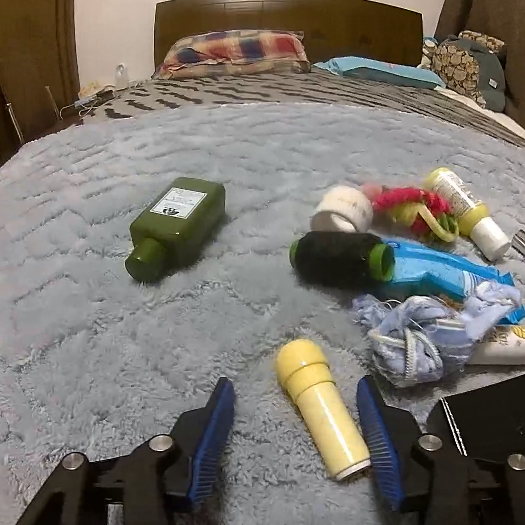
Looking at the picture, what's the actual width of the pale yellow plastic tube located at 303,372? Roughly is fine. Use a full sentence.
In reality, the pale yellow plastic tube located at 303,372 is 15 mm wide.
